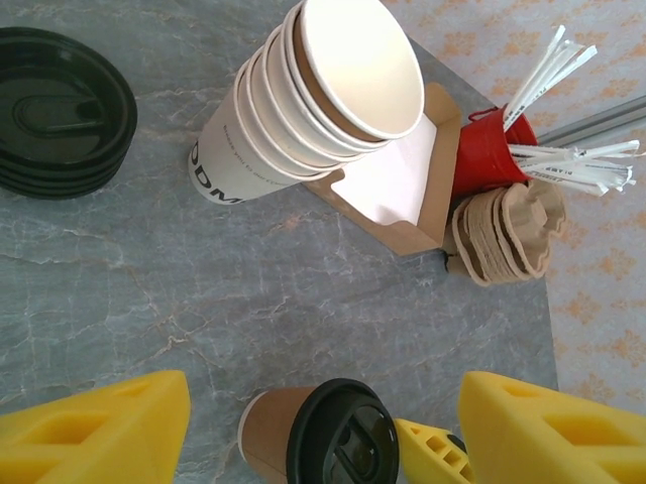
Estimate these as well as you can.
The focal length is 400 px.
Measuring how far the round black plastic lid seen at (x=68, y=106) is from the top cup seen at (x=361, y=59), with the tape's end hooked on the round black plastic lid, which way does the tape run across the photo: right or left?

right

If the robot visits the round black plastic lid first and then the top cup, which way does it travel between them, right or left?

right

